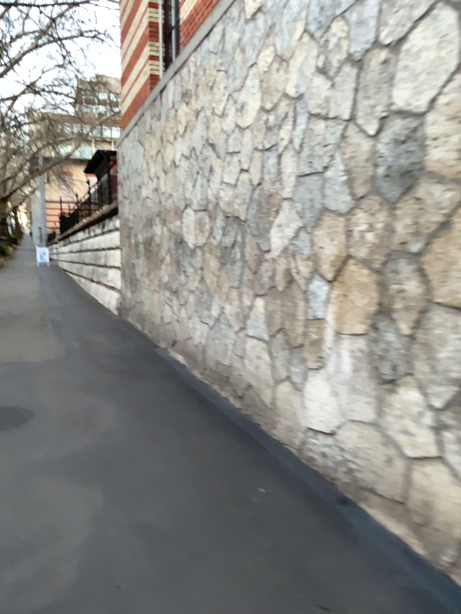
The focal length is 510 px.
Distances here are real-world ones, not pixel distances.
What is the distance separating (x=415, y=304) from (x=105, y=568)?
1.96 m

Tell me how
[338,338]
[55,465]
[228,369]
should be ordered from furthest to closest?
[228,369] > [55,465] > [338,338]

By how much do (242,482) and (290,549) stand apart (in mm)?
774

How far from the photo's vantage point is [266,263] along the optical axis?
3988mm

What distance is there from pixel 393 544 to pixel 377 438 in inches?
20.6

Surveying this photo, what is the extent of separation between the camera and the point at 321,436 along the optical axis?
132 inches

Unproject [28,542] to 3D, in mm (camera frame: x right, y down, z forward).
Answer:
(-1055, 1273, 2666)

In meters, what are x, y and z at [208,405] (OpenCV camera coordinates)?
(-0.20, 1.00, 4.84)

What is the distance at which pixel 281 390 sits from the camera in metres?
3.91

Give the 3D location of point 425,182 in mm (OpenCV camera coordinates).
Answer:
(916, -553, 2375)

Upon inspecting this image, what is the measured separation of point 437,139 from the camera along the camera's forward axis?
2.30 metres

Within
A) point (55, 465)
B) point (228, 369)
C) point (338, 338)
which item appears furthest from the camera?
point (228, 369)

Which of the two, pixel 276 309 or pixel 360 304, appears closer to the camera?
pixel 360 304

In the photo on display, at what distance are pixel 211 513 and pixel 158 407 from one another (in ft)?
6.45

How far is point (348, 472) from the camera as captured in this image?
10.0 feet

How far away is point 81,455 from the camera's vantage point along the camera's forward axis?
372 cm

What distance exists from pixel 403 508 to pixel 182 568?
1145 mm

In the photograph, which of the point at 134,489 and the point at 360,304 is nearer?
the point at 360,304

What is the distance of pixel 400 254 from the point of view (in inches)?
100

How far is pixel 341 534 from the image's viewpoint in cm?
265

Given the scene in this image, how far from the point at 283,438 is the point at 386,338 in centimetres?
155

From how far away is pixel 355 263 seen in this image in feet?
9.61
